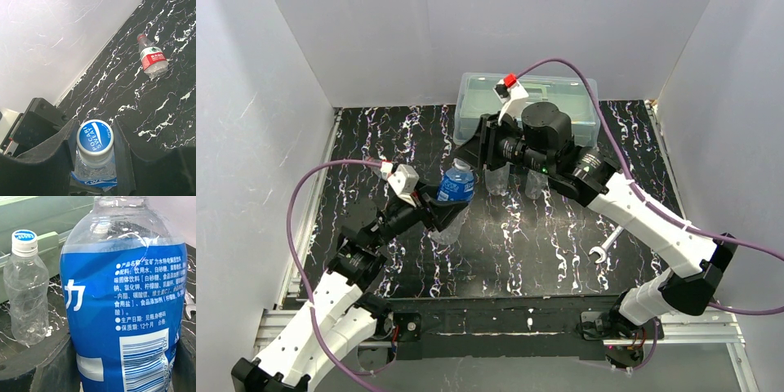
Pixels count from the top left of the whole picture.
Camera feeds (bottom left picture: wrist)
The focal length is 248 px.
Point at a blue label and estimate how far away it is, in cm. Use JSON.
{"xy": [124, 320], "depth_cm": 9.2}
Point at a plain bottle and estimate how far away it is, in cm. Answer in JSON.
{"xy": [27, 302], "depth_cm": 35.3}
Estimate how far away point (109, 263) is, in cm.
9.0
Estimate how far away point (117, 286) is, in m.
0.090
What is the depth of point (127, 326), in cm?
9.3
